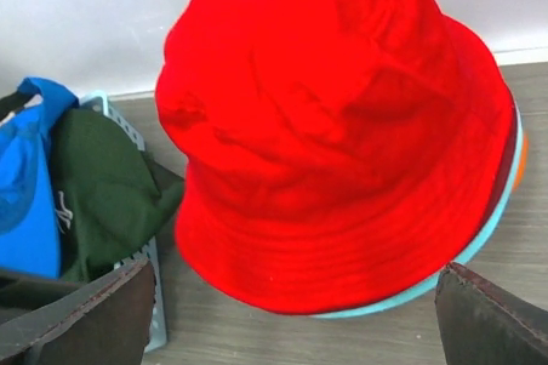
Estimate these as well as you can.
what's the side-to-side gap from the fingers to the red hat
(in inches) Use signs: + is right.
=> 0.7
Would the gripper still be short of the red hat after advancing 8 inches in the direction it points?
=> No.
